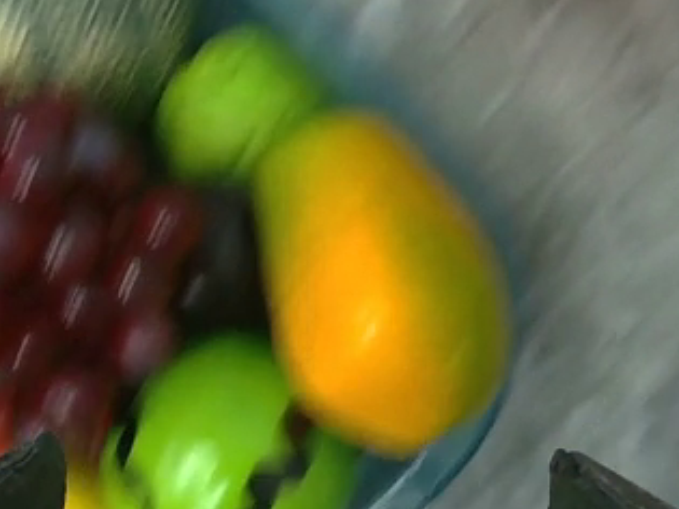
Operator: What is the true 3D distance from point (561, 277) to point (281, 208)? Round it.
Robot: 15 centimetres.
Operator: Checking: how far is point (438, 46) from point (246, 382)? Round it.
Robot: 19 centimetres.
Operator: Is it point (438, 46) or point (343, 266) that's closer to the camera?
Robot: Point (343, 266).
Operator: How far away from the viewer does point (281, 208) sit? Round it.
Robot: 26 centimetres.
Operator: What's the depth to point (87, 126)? Round it.
Robot: 26 centimetres.
Operator: If I'm looking through this camera, how far away is point (561, 277)? Round it.
Robot: 36 centimetres.
